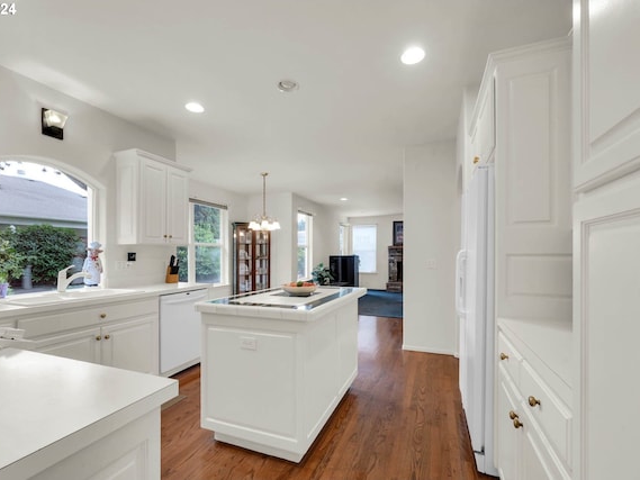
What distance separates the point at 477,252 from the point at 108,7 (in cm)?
244

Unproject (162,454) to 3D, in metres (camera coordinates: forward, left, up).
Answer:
(1.88, 0.97, -1.33)

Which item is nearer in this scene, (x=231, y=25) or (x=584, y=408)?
(x=584, y=408)

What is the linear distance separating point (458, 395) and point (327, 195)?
510cm

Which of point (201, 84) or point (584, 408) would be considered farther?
point (201, 84)

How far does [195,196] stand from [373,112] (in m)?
3.79

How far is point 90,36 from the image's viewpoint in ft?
6.27

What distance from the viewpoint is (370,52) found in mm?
2017

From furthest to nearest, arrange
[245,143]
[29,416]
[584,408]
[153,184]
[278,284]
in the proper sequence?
[278,284] → [245,143] → [153,184] → [29,416] → [584,408]

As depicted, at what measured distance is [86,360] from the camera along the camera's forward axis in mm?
2344

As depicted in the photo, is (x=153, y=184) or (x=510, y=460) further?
(x=153, y=184)

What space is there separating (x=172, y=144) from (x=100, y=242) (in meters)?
1.44

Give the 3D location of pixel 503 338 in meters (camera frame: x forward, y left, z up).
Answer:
(1.42, -0.88, -0.47)

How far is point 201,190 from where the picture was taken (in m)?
5.61

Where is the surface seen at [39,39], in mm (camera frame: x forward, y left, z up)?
(1955, 1790, 1283)

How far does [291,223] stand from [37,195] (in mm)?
4362

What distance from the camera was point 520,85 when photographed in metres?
1.47

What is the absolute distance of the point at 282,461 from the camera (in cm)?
181

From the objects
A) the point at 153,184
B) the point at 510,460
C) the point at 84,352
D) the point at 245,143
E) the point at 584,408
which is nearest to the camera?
the point at 584,408

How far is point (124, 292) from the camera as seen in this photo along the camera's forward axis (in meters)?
2.73

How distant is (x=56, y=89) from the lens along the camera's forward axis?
2.57 metres

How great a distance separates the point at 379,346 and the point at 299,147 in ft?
9.30

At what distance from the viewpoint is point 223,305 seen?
194cm
